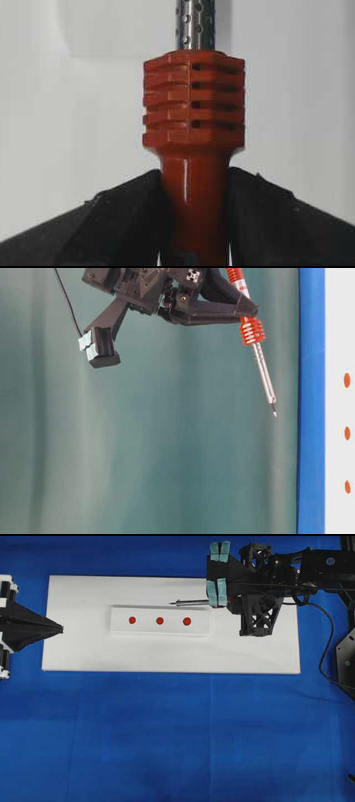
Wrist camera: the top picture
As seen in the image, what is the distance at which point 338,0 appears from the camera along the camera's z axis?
11.54 inches

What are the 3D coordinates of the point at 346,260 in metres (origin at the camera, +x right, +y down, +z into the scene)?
(0.022, 0.016, 0.085)

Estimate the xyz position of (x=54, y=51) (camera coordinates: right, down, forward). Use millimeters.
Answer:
(-52, -34, 284)

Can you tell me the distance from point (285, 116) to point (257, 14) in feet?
0.154

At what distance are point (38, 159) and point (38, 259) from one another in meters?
0.209

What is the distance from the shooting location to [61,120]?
29.0 centimetres

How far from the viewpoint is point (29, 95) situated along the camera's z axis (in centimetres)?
28.6

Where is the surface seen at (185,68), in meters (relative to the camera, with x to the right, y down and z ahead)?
(0.002, -0.014, 0.150)

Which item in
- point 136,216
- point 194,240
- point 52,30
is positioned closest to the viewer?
point 136,216

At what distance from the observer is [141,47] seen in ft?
0.939

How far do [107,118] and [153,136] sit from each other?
141 millimetres

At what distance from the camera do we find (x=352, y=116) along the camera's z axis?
0.995ft

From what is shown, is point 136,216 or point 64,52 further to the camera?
point 64,52

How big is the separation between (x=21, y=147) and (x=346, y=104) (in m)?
0.145

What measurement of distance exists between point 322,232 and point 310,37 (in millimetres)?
207

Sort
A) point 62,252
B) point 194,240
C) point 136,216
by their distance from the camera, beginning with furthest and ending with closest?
point 194,240
point 136,216
point 62,252

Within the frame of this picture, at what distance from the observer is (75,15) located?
28.1 cm

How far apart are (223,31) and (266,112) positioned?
1.62 inches

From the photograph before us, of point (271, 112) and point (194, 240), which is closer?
point (194, 240)

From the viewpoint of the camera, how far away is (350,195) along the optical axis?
31.0 centimetres

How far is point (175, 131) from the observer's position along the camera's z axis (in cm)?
14.8

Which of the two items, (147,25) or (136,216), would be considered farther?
(147,25)

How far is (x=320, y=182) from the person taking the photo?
307 mm
